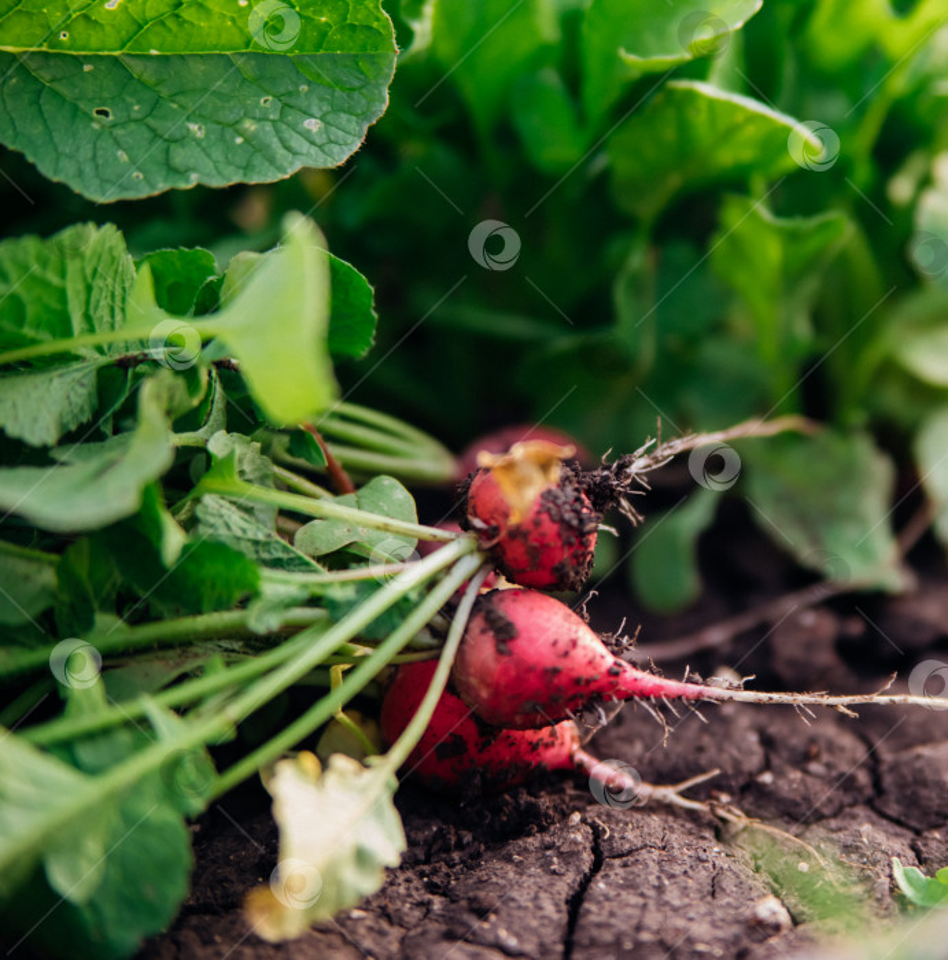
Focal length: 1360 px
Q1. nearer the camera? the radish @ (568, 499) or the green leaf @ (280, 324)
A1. The green leaf

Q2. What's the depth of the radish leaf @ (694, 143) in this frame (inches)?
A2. 16 inches

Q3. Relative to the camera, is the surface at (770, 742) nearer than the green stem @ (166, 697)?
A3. No

